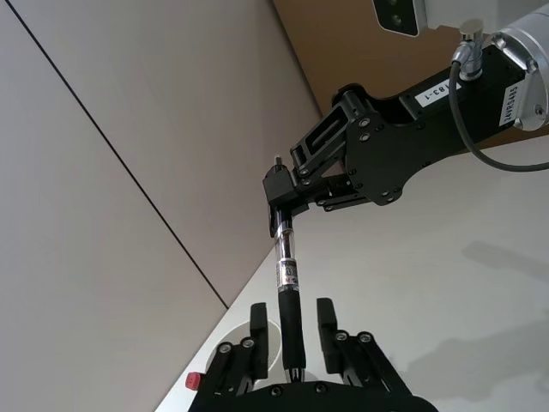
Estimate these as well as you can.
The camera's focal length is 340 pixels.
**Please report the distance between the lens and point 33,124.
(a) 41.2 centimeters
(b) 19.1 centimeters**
a

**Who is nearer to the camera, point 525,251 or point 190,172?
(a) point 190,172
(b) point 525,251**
b

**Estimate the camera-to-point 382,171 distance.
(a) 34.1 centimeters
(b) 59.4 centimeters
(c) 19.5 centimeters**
c

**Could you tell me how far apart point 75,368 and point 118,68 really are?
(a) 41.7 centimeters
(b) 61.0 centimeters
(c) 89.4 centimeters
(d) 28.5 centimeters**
a

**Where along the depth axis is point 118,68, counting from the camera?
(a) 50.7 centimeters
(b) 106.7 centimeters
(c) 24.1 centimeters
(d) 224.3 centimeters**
a

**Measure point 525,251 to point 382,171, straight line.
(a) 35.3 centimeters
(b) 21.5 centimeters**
a

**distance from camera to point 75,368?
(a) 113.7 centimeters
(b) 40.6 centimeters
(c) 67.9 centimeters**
b

